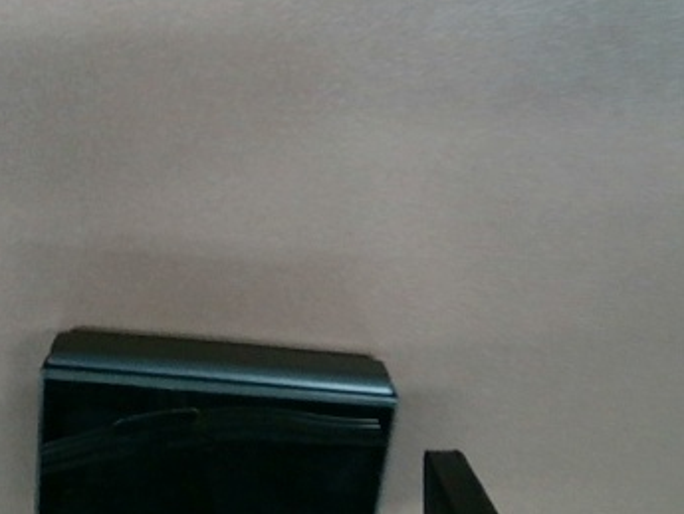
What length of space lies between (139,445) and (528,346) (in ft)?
0.28

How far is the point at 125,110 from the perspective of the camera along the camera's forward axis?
0.486 ft

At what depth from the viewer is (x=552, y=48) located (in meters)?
0.16

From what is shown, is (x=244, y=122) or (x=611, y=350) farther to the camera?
(x=611, y=350)

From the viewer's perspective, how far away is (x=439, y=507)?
5.65 inches

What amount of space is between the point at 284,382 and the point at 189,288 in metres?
0.03

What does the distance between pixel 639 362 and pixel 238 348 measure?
0.09 m

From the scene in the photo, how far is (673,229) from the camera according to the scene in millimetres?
174

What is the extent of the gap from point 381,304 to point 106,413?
0.203 feet

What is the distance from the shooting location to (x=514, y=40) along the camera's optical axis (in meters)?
0.16

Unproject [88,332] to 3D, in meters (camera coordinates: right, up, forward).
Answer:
(-0.054, -0.016, 0.161)

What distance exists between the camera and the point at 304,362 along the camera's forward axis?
0.545 ft

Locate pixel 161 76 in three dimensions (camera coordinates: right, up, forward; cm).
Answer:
(-3.6, 3.6, 14.7)

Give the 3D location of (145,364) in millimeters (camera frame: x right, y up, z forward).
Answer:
(-40, -22, 155)

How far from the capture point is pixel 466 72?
0.16 m

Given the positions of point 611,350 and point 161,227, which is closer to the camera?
point 161,227

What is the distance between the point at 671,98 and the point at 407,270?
0.07 metres

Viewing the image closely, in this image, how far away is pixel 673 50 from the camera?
0.530ft

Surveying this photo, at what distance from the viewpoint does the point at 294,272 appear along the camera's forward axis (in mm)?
164

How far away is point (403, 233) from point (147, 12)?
69 mm

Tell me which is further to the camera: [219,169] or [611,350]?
[611,350]
